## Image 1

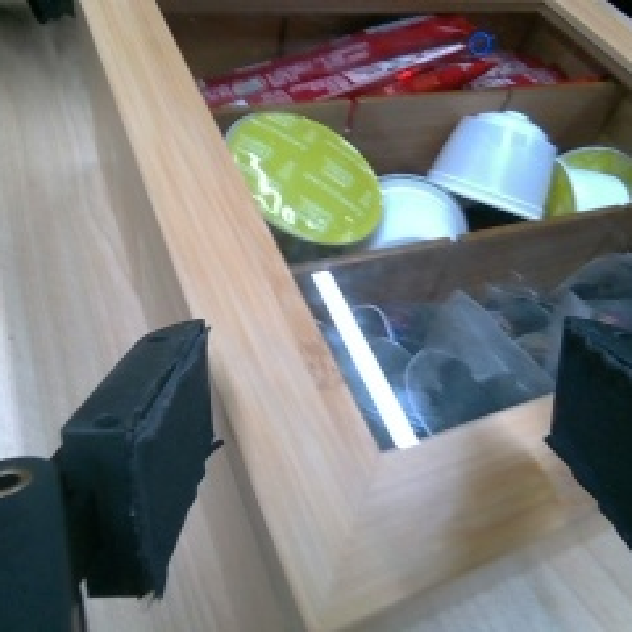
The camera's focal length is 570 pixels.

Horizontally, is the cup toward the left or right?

right

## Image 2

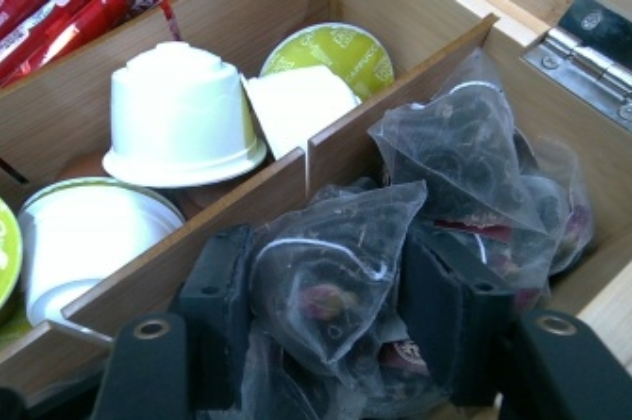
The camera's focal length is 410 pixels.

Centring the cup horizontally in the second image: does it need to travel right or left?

right

